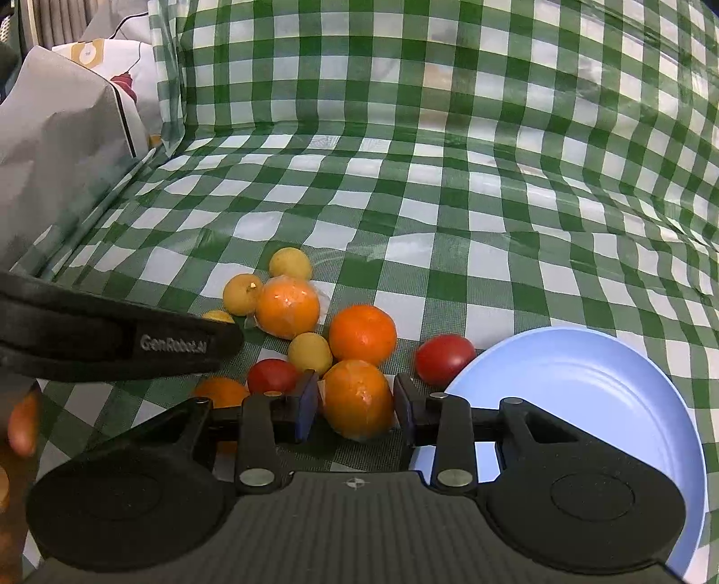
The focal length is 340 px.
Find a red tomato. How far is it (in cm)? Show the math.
Pixel: (444, 358)
Edge pixels: (420, 379), (462, 336)
Apparent size = √((462 − 420)² + (379 − 336)²) = 60 px
Physical size ≈ 3.2 cm
Distance = focal length × physical size / apparent size = 340 × 3.2 / 60 = 18.1 cm
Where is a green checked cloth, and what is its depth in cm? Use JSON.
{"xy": [404, 202], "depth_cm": 28.6}
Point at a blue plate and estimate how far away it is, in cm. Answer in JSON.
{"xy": [629, 386], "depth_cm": 15.9}
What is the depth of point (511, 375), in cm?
16.2
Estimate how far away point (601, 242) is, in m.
0.250
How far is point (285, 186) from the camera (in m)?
0.306
